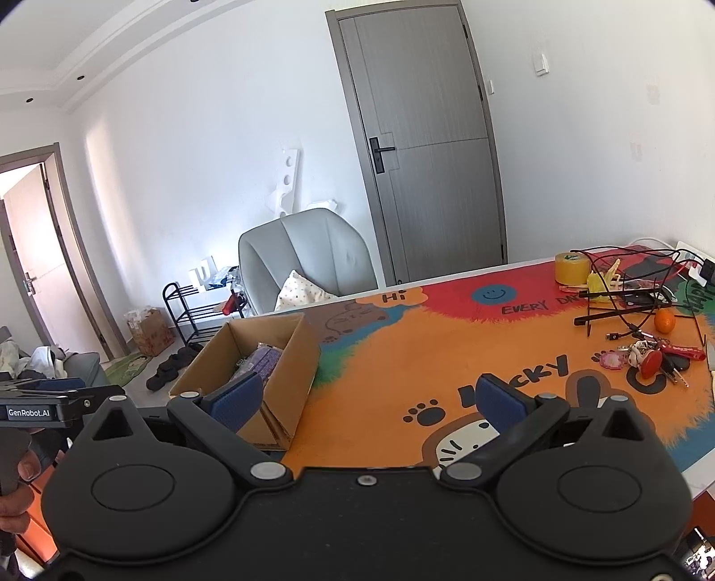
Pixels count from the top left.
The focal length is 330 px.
1. What's the depth of pixel 447,129 in this frame (meters)?
About 1.89 meters.
2. How far apart, point to point, are pixel 447,129 and pixel 280,59 (meters)?
1.18 meters or so.
3. Estimate the real-world distance between pixel 435,196 and pixel 193,471. Measure in meters.
About 2.18 meters apart.
